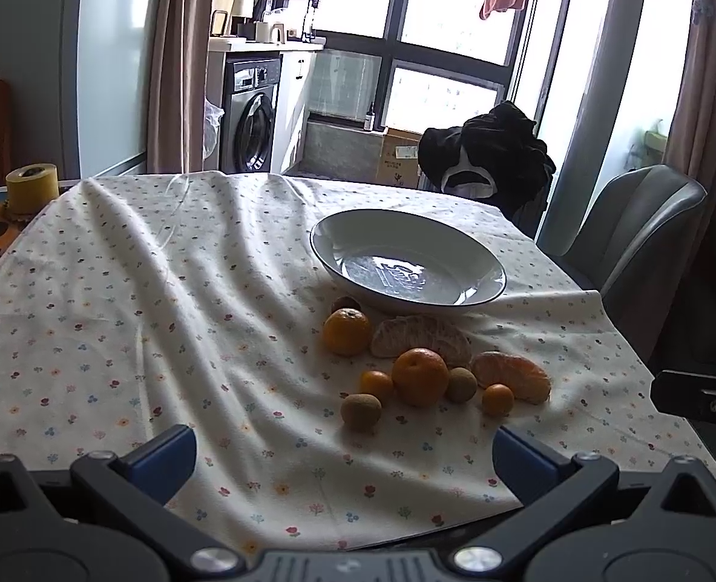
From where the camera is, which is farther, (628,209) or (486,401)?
(628,209)

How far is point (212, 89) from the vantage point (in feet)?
5.249

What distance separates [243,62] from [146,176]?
132.5 centimetres

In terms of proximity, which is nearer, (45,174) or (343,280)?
(343,280)

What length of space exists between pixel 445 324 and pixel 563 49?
6.467ft

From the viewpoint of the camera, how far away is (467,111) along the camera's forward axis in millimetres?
2859

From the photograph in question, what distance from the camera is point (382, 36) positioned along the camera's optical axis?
266.8 cm

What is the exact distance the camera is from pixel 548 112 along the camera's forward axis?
1.889m

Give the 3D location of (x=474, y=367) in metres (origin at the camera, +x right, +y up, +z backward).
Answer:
(0.098, -0.063, -0.364)

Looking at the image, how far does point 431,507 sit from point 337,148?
2954 mm

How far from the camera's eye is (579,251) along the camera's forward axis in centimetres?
137.1

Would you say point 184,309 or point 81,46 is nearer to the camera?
point 184,309

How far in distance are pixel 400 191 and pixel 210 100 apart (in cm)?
125.2

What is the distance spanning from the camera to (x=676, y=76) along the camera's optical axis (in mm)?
1050

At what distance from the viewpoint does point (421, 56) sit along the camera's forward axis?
268.3 centimetres

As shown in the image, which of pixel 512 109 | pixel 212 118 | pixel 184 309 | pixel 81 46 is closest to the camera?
pixel 184 309

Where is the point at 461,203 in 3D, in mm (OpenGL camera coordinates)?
(178, 151, -753)

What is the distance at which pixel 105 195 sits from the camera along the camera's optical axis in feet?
1.777

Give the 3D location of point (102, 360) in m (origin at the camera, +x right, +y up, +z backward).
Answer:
(-0.197, -0.051, -0.305)

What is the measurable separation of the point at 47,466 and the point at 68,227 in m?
0.347

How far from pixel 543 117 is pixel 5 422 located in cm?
225.2

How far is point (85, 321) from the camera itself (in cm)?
33.6

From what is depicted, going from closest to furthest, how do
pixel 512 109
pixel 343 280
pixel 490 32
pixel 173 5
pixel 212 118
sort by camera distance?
pixel 343 280 < pixel 173 5 < pixel 512 109 < pixel 212 118 < pixel 490 32
